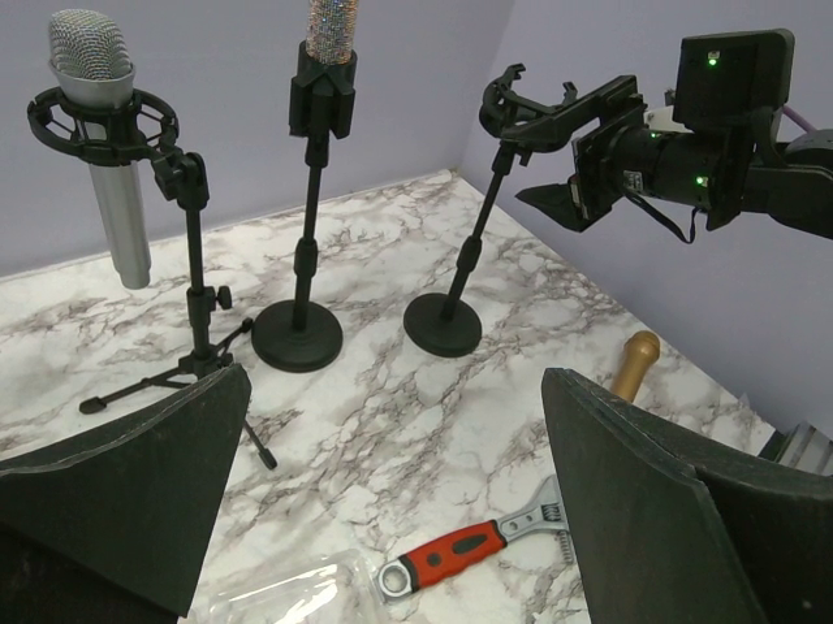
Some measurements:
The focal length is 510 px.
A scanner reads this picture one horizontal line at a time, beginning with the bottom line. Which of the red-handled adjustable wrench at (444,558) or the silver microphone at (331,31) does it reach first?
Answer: The red-handled adjustable wrench.
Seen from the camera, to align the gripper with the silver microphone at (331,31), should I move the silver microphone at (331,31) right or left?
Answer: Right.
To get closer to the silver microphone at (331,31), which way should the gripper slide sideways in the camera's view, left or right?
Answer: Left.
